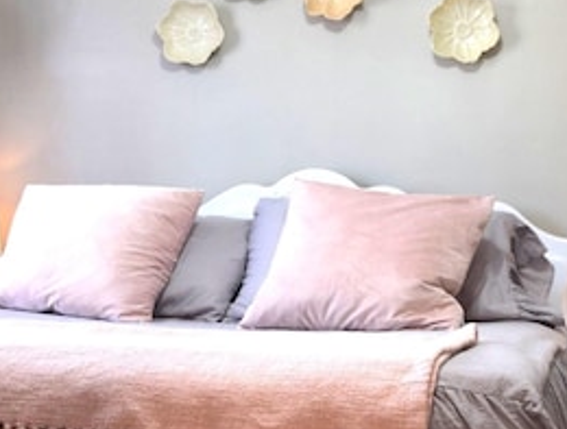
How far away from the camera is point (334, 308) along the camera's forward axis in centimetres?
277

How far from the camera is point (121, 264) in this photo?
297 cm

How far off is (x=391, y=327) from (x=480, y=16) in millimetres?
1291

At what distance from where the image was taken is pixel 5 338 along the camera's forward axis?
2.00 metres

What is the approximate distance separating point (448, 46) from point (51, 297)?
1.49 meters

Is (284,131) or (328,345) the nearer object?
(328,345)

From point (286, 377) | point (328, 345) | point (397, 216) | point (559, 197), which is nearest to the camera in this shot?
point (286, 377)

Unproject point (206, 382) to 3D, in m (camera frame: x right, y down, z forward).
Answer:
(-0.12, 0.25, 1.73)

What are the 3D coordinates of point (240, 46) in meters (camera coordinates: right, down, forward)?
(-0.14, -0.56, 3.79)

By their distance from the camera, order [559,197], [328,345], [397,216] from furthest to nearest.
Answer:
1. [559,197]
2. [397,216]
3. [328,345]

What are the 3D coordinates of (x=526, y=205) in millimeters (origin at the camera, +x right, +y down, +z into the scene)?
(751, -26, 3547)

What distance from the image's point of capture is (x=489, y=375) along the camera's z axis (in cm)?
175

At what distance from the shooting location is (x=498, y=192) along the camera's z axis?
3573 millimetres

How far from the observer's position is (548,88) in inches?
140

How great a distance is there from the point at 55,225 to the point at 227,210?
0.65 metres

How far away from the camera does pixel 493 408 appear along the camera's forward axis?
1.67m

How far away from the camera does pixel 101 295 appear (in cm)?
291

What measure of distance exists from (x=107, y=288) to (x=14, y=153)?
1244 mm

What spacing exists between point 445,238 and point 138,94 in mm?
1417

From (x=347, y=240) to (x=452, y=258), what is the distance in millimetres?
265

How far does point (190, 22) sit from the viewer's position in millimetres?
3801

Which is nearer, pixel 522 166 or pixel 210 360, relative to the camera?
pixel 210 360

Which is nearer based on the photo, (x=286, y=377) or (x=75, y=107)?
(x=286, y=377)
